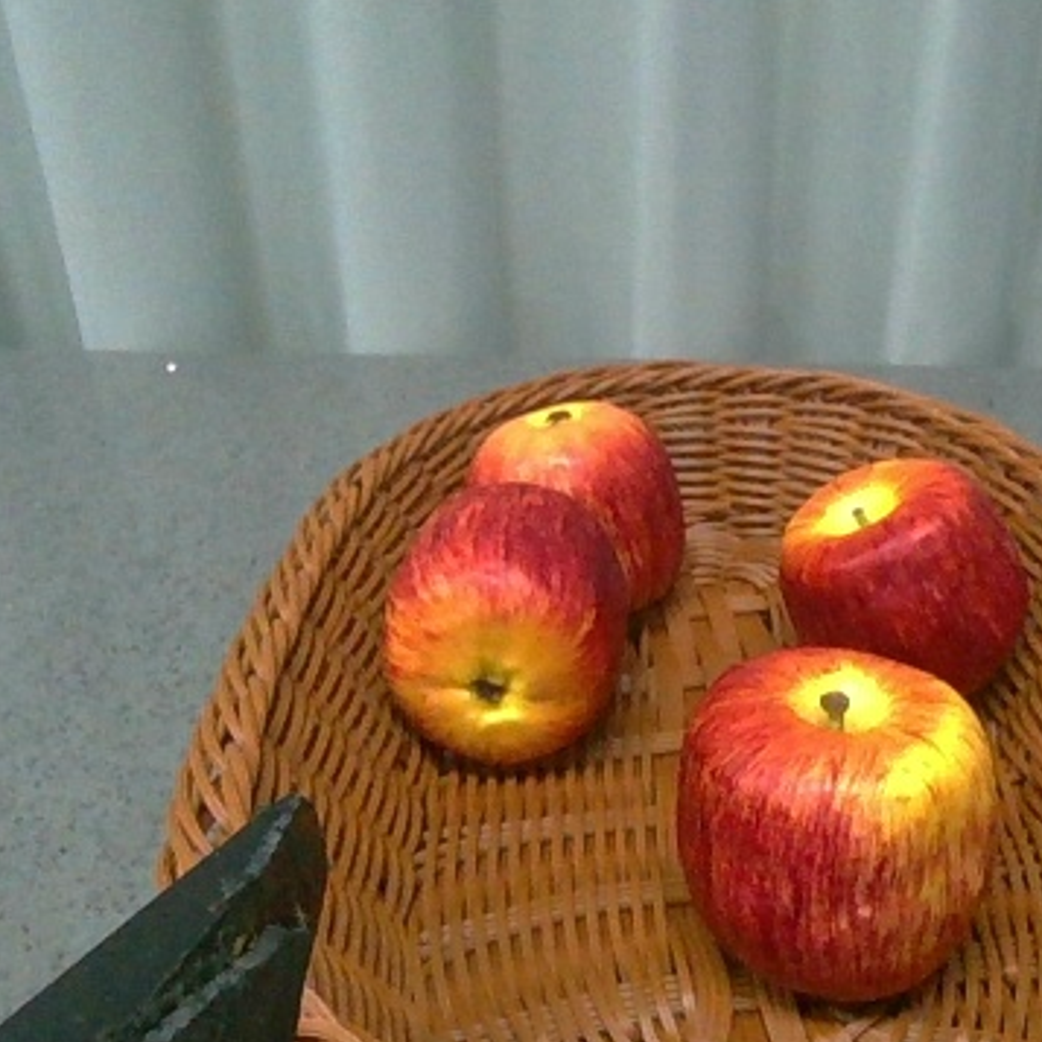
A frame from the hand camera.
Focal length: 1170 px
Prompt: Jaw opening for one of the apples?
A. 6.5 centimetres
B. 9.4 centimetres
Response: A

